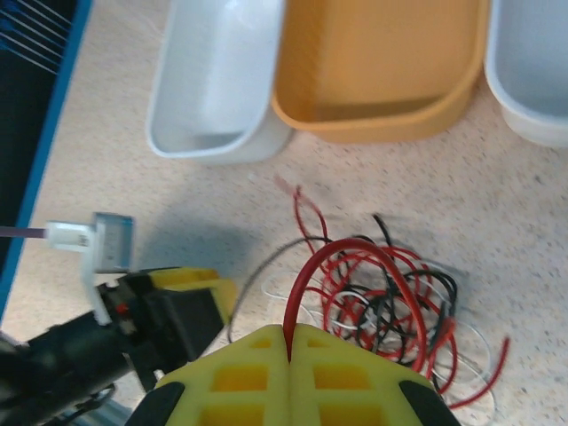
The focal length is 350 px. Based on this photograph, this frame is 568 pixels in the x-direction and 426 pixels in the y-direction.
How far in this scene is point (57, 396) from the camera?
22.7 cm

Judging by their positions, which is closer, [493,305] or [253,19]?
[493,305]

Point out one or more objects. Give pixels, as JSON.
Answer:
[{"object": "cables", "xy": [390, 306]}, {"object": "red wire", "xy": [355, 253]}]

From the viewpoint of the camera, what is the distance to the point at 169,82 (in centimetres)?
39.5

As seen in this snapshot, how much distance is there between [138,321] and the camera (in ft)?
0.811

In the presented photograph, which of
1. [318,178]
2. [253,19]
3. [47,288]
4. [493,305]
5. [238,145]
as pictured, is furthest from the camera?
[47,288]

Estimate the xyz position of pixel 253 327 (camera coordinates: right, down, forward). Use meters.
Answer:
(-0.031, 0.107, 0.335)

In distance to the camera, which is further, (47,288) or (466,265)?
(47,288)

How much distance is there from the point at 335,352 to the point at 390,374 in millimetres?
13

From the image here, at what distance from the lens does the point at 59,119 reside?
2.027ft

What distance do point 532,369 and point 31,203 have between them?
744 mm

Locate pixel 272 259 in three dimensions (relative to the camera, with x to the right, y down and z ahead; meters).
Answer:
(-0.013, 0.042, 0.340)

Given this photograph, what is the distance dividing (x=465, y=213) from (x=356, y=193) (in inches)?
3.53

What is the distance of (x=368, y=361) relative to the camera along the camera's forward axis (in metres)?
0.071

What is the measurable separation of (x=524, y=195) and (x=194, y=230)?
316 mm

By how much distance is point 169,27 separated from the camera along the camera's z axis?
0.395 metres

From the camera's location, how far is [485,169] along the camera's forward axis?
0.263 metres

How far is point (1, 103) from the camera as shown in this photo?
60.7cm
